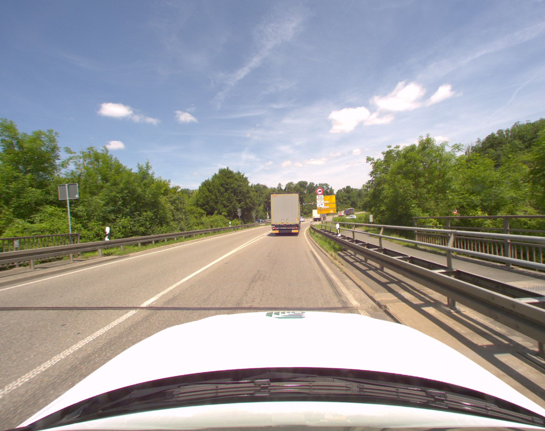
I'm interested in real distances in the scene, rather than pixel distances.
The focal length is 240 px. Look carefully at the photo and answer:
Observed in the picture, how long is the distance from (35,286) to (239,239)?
13.2 metres

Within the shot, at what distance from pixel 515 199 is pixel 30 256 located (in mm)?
16979

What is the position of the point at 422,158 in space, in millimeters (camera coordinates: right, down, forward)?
(8539, -3173, 13599)

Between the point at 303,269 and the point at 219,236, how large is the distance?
17.0 m

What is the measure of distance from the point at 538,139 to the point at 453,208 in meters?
5.19

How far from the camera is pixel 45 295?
5.30 m

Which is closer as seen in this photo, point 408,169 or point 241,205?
point 408,169

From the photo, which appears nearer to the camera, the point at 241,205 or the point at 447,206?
the point at 447,206

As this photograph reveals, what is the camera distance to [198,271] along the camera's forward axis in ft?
24.2

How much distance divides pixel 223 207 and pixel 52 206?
1106 inches

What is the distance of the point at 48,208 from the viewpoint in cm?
1226

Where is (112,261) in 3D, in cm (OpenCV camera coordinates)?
(-614, 175, 960)

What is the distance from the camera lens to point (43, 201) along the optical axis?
12387 mm

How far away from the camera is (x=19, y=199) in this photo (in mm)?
11470

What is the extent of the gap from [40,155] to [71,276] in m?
9.27

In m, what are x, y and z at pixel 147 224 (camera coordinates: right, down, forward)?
(-8.59, 0.63, 17.20)

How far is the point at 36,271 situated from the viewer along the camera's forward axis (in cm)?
728

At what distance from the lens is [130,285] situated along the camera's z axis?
19.6 ft

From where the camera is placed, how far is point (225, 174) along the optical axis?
144ft

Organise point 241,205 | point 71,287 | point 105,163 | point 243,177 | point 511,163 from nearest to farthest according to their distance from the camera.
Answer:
point 71,287
point 511,163
point 105,163
point 241,205
point 243,177

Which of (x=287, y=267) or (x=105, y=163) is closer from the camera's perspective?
(x=287, y=267)

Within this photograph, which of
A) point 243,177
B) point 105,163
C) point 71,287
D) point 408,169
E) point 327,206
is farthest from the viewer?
point 243,177

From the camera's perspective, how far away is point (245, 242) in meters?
17.0
